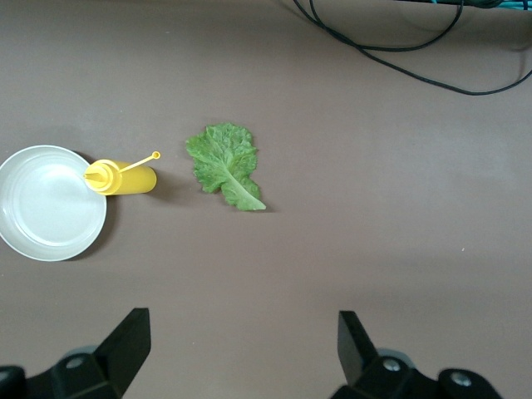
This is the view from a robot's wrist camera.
Figure out the three-component gripper-frame offset to the leaf seen at (222, 151). Answer in a sentence.
Move 2.5 in left, 3.8 in up and 15.6 in forward.
Fingertips to the yellow squeeze bottle seen at (111, 178), what's the distance? Answer in a sentence.
I estimate 12.9 in.
